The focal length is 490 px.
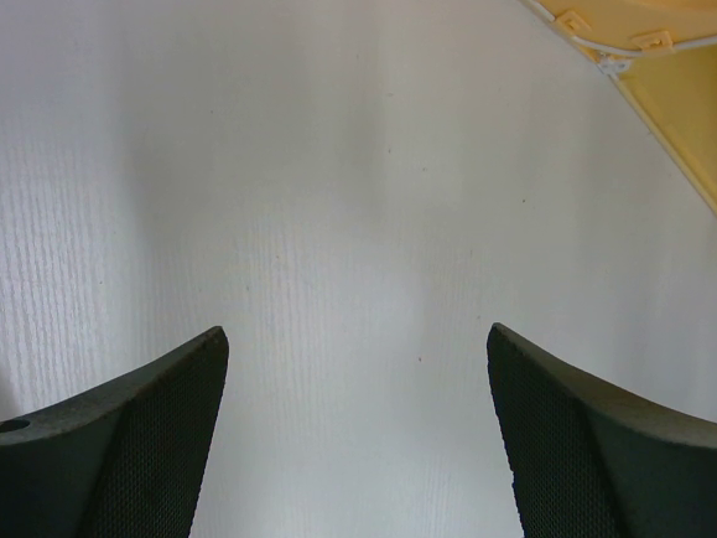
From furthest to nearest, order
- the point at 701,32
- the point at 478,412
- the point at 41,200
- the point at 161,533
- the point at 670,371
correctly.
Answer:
the point at 670,371 > the point at 478,412 > the point at 701,32 > the point at 41,200 > the point at 161,533

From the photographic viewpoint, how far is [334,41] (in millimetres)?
286

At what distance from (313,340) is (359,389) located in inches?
2.14

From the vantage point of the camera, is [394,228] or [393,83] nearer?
[393,83]

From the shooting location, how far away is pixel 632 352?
0.470 metres

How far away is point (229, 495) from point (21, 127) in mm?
246

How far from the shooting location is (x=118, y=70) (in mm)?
243

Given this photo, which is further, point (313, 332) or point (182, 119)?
point (313, 332)

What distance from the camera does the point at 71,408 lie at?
87 millimetres

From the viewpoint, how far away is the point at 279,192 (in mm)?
290

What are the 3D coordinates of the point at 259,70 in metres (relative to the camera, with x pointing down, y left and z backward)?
(-0.111, 0.055, -0.271)

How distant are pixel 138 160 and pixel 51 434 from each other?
0.213m

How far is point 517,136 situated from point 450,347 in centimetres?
16.4

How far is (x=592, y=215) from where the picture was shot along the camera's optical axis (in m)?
0.406

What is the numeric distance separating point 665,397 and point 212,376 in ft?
1.769

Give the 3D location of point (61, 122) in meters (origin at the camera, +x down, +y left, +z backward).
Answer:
(-0.072, 0.146, -0.237)

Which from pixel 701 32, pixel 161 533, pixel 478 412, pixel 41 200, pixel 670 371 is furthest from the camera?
pixel 670 371

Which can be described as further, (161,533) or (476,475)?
(476,475)

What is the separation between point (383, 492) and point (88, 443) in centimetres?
33.8

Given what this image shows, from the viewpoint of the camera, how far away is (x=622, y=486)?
0.071 metres

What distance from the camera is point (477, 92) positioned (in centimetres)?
33.4

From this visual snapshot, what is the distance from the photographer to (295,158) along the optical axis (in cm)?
29.0

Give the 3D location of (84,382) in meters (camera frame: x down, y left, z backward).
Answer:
(0.063, 0.151, -0.266)
